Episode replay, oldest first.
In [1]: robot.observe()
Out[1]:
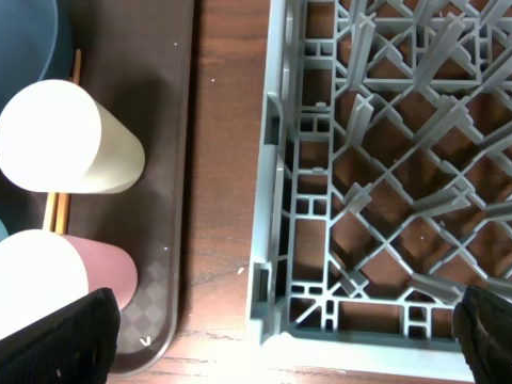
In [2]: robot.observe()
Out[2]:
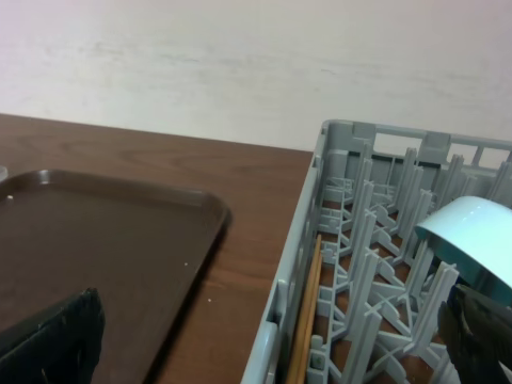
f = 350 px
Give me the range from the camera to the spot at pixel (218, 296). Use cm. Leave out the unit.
32.1
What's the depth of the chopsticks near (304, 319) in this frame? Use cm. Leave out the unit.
27.3
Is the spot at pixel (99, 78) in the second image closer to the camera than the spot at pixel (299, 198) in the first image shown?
No
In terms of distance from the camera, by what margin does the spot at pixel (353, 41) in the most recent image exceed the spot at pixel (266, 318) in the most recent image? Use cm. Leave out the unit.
32.4
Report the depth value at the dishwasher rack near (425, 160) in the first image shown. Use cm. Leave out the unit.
27.0
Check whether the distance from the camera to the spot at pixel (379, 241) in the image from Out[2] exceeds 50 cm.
No
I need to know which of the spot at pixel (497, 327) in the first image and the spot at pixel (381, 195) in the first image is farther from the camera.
spot at pixel (381, 195) in the first image
